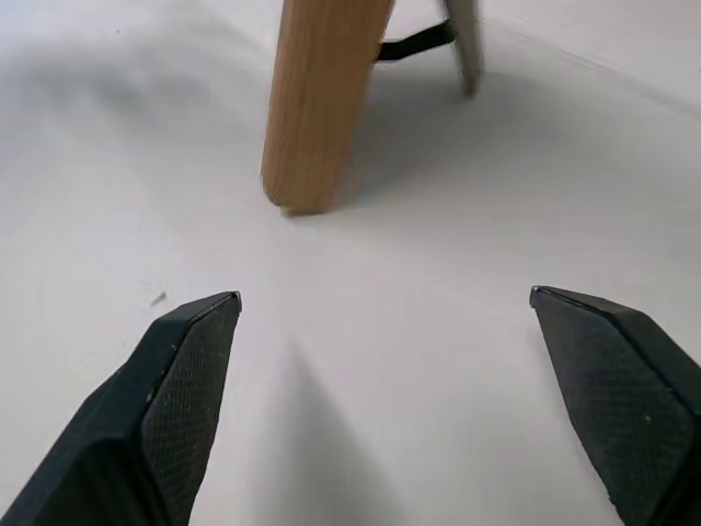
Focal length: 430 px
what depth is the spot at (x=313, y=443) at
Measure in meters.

approx. 0.119 m

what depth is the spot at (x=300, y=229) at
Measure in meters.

approx. 0.174 m

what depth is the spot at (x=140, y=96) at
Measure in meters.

approx. 0.257 m

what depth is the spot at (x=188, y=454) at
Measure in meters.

approx. 0.070 m

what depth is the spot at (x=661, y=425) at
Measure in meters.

approx. 0.061 m

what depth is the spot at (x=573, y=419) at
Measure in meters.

approx. 0.083 m

